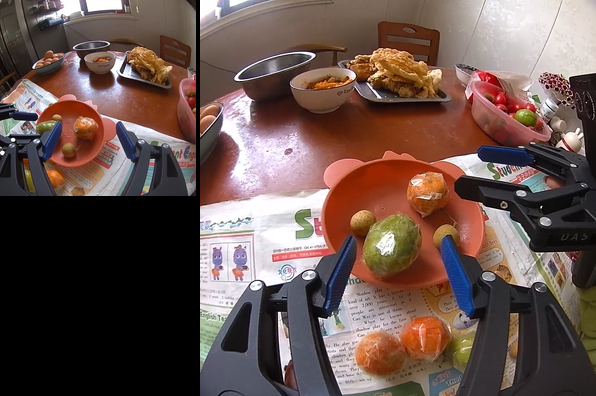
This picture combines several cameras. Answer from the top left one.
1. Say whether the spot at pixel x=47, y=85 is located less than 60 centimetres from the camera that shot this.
Yep.
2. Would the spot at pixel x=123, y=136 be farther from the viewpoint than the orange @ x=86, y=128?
Nope.
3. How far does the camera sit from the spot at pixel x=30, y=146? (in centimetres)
Seen from the camera, the spot at pixel x=30, y=146 lies at a depth of 5.7 centimetres.
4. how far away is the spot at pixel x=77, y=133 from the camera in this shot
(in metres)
The spot at pixel x=77, y=133 has a depth from the camera of 0.150 metres.
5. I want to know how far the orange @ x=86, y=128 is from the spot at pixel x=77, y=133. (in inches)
The estimated distance from the spot at pixel x=77, y=133 to the orange @ x=86, y=128 is 0.7 inches.
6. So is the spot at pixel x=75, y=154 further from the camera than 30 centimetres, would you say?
Nope.
